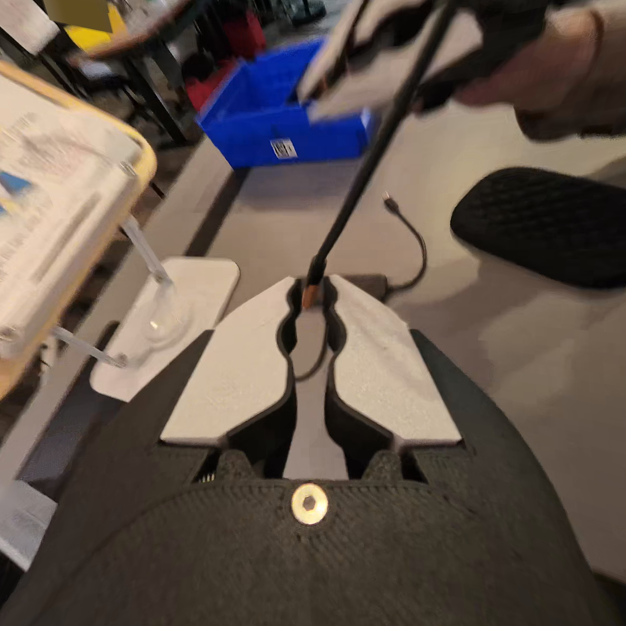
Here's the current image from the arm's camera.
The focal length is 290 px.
Input: What is the range offset of pixel (261,221) behind pixel (574,373)? Roughly is fine.
Output: 0.21 metres
Input: Tell me how far into the scene pixel (199,84) sits, measured from the camera. Roughly is fine.
Output: 2.17 metres
Input: depth from camera for pixel (428,535)
Roughly is fine.
Output: 0.05 metres
Input: Is it pixel (25,472) or pixel (13,365) that's farther from the camera?
Output: pixel (25,472)
Input: i need the depth for pixel (35,162)
Roughly is fine.
Output: 0.27 metres
